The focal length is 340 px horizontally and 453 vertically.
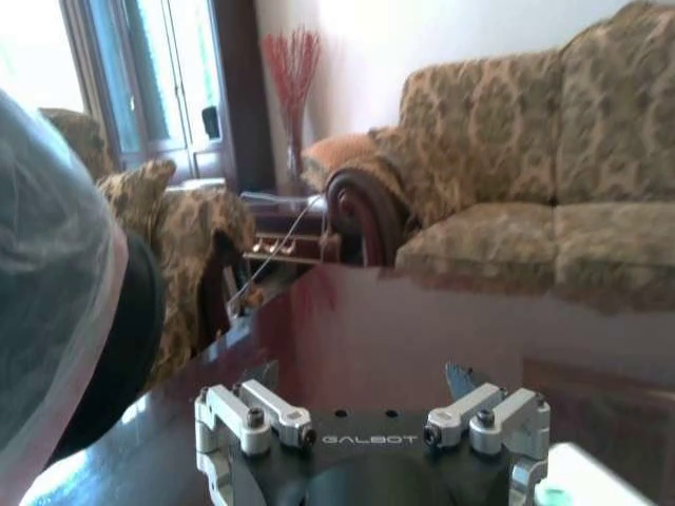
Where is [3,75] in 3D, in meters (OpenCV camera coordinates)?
(-2.498, -1.006, 2.526)

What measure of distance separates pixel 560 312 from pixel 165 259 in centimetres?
111.6

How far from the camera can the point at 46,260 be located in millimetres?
262

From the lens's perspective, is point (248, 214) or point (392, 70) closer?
point (248, 214)

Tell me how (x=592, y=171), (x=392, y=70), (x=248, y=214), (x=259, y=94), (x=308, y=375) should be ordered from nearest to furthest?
(x=308, y=375) → (x=248, y=214) → (x=592, y=171) → (x=392, y=70) → (x=259, y=94)

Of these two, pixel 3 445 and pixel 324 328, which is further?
pixel 324 328

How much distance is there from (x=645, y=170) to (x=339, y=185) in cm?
124.5

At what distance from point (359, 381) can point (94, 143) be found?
146.3 cm

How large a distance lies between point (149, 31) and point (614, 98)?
9.731 feet

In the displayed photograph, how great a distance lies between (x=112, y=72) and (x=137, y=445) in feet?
10.82

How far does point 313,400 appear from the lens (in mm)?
518

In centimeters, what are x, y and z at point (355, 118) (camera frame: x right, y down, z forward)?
(9.5, -71.0, 233.6)

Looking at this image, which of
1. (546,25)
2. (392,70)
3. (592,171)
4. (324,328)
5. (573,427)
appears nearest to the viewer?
(573,427)

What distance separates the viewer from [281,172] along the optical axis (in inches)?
107.83

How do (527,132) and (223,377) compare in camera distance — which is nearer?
(223,377)

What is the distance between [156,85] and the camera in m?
2.69

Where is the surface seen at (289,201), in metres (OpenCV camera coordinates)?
(-0.288, -0.230, 1.890)

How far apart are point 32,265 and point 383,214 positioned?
3.961 feet

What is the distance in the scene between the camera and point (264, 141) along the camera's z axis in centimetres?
264.2

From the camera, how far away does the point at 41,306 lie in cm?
26.2

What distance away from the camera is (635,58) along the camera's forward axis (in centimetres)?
139.0

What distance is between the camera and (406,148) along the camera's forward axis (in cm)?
147.1

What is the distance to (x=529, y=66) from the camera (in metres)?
1.58
